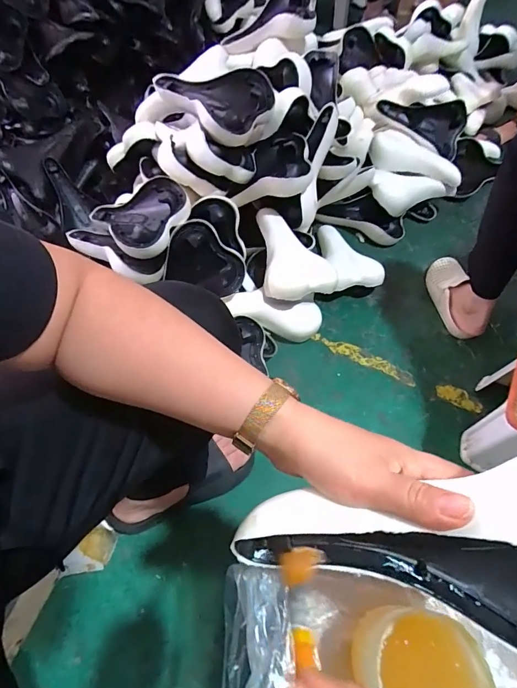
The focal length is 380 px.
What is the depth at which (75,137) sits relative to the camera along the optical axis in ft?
3.206

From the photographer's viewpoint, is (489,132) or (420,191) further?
(489,132)

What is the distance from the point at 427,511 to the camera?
0.206 meters

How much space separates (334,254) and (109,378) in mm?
748

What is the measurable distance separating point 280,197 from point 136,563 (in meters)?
0.751

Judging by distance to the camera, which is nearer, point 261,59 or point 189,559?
point 189,559

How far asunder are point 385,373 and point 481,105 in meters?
1.077

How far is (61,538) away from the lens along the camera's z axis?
0.349 m

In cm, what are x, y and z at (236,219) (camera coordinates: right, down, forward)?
(-4.4, -25.2, 76.8)

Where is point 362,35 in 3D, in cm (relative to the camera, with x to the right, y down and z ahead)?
(34.5, -102.0, 125.5)

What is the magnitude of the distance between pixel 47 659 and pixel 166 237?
677 millimetres

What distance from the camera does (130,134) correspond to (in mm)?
830

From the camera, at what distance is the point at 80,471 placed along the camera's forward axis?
0.338 metres

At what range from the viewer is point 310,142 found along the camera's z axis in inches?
32.09

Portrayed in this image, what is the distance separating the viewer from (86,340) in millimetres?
265

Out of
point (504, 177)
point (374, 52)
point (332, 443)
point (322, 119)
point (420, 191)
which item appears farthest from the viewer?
point (374, 52)

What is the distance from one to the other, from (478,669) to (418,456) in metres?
0.202

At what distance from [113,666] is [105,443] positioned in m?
0.439

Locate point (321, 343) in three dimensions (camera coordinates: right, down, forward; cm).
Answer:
(14.3, -0.2, 86.0)

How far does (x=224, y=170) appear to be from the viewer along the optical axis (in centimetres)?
74.8

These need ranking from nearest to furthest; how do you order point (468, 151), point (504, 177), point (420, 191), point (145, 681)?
1. point (145, 681)
2. point (504, 177)
3. point (420, 191)
4. point (468, 151)

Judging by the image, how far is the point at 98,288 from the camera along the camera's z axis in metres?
0.276
